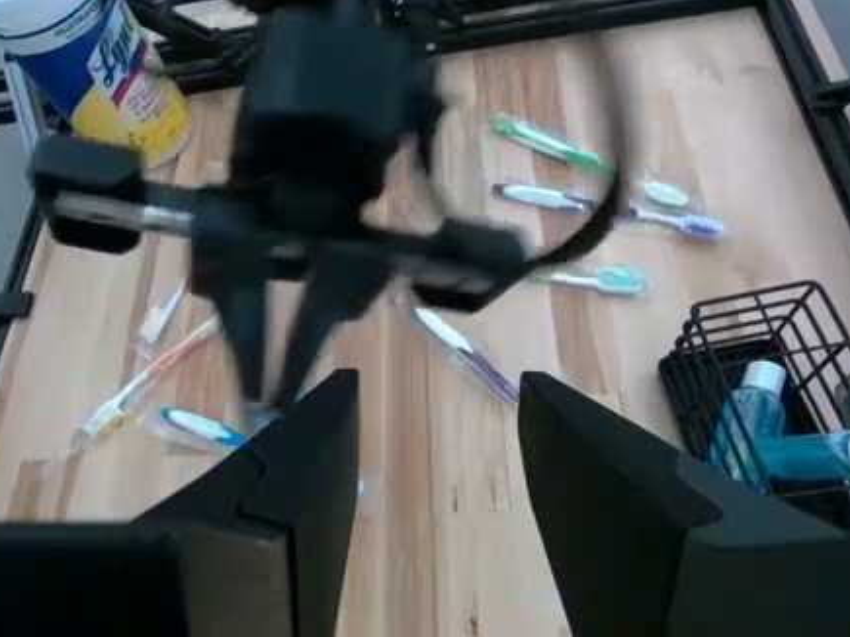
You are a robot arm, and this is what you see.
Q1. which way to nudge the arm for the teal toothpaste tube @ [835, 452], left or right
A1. right

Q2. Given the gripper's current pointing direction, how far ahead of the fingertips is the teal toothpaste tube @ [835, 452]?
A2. 7.1 in

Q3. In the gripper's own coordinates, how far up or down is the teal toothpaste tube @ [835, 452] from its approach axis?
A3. down 5.5 in

